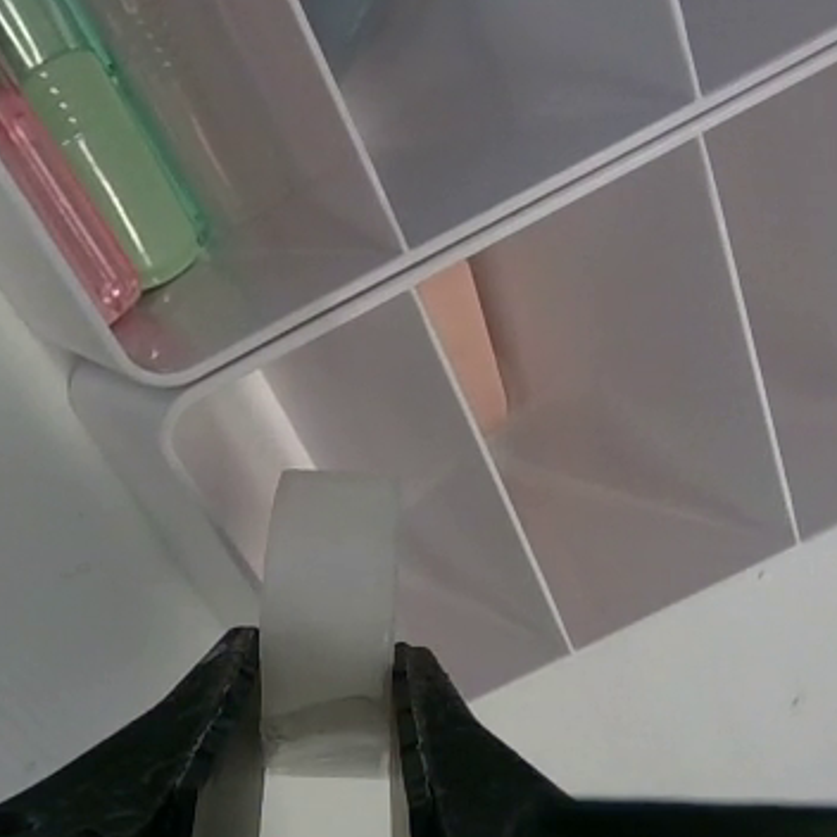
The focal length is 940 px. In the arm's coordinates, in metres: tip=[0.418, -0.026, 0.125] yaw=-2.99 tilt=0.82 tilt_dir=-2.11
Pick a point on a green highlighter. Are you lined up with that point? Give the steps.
Green highlighter: pixel (67, 74)
Where the gripper would land, going straight down: (100, 522)
Error right in the picture ≈ -0.006 m
Error up in the picture ≈ 0.100 m
Picture right, in the arm's axes = (cos(yaw), sin(yaw)) = (cos(-2.99), sin(-2.99)) = (-0.989, -0.151)
Picture up, in the arm's axes = (-sin(yaw), cos(yaw)) = (0.151, -0.989)
Move = error right * picture right + error up * picture up = -0.006 * (-0.989, -0.151) + 0.100 * (0.151, -0.989) = (0.021, -0.098) m
New position = tip + move = (0.418, -0.026) + (0.021, -0.098) = (0.439, -0.124) m
Length of the move = sqrt(0.021^2 + (-0.098)^2) = 0.100 m
Lined up (within 0.02 m)? 0.100 >= 0.02, so no
